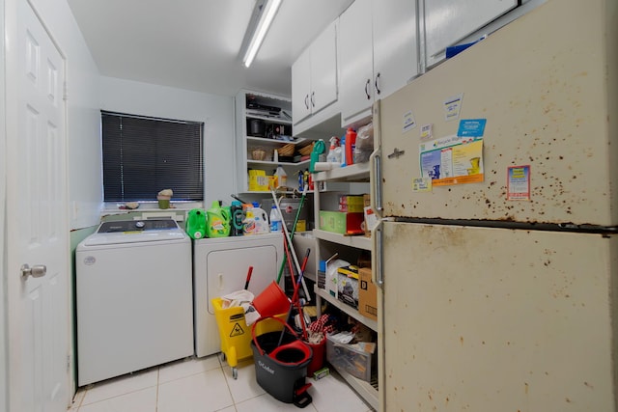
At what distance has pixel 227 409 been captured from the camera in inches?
59.2

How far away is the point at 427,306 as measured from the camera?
0.94m

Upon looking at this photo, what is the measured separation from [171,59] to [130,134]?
3.46 feet

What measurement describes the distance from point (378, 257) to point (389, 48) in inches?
49.3

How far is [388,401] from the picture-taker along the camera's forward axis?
1.13 meters

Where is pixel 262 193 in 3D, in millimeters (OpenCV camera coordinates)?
(-617, -165, 3430)

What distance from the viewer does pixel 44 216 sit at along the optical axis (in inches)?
47.7

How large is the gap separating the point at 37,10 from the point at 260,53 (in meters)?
1.63

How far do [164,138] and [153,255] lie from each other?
1.93 m

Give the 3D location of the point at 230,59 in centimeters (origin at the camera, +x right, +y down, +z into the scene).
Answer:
(-78, -146, 259)

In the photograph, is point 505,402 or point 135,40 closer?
point 505,402

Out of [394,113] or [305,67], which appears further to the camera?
[305,67]

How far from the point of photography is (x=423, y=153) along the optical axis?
0.95m

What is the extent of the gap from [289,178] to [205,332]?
7.29 feet

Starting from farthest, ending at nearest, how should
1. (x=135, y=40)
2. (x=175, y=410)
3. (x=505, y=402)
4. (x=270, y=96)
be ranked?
(x=270, y=96) → (x=135, y=40) → (x=175, y=410) → (x=505, y=402)

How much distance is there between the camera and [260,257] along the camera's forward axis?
2.27 meters

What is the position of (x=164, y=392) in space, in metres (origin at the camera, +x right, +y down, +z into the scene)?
(-0.92, 1.19, 1.66)

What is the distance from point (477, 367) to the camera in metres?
0.77

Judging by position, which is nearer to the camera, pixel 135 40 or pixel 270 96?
pixel 135 40

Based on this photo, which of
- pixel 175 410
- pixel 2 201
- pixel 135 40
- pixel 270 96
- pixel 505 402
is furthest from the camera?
pixel 270 96

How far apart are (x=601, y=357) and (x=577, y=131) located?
48 centimetres

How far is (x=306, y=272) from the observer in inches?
94.1

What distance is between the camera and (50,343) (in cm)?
126
